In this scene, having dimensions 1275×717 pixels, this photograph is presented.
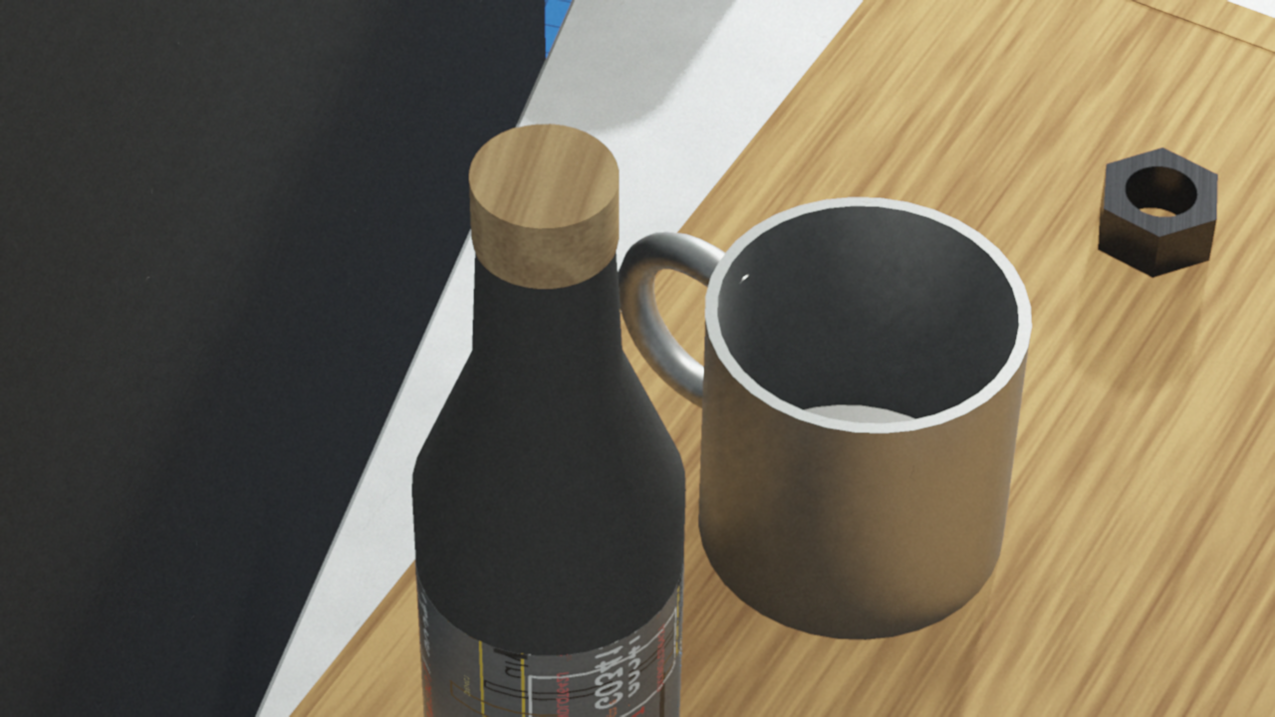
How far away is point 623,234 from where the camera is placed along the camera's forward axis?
4.750 ft

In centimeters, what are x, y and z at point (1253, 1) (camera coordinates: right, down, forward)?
(26.9, -15.6, 153.8)

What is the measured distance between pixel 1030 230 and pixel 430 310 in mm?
736

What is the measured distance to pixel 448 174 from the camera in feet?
5.586

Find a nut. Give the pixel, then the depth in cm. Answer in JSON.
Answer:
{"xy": [1162, 191], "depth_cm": 102.1}

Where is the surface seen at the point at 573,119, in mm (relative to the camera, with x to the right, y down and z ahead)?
(-27, -101, 1494)

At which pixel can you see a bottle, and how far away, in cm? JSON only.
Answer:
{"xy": [548, 464], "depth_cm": 73.5}

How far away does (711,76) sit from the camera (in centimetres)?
151.4

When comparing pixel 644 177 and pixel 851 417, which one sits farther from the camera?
pixel 644 177

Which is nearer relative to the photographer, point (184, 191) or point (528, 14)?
point (184, 191)

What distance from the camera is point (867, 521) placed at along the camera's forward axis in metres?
0.881

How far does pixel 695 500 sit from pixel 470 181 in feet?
0.865

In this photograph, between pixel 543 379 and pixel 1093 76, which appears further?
pixel 1093 76

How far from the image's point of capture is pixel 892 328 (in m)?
0.942

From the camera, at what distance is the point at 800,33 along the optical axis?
5.030ft

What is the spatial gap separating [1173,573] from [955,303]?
93 millimetres

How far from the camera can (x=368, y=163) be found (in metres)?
1.555

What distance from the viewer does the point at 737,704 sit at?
901 mm

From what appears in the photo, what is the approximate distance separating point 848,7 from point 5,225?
0.515 m
